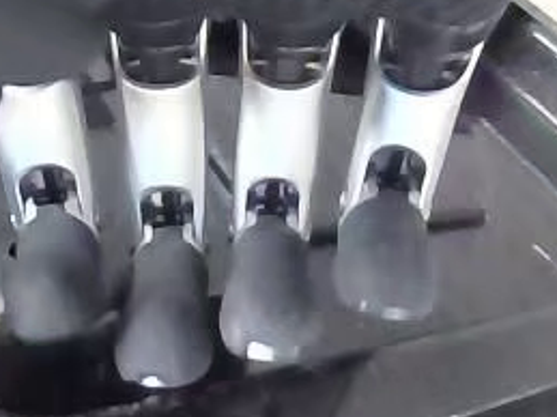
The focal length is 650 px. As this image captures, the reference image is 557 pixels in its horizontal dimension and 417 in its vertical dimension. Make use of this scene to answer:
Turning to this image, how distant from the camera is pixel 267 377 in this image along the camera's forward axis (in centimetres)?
8.2

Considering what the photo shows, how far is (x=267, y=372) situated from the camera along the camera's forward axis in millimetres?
83

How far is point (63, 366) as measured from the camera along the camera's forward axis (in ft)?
0.30

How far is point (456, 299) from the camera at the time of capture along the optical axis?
0.14 meters

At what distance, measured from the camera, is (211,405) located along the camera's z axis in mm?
73

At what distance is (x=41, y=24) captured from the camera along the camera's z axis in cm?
6.0

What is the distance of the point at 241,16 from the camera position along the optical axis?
7.2cm
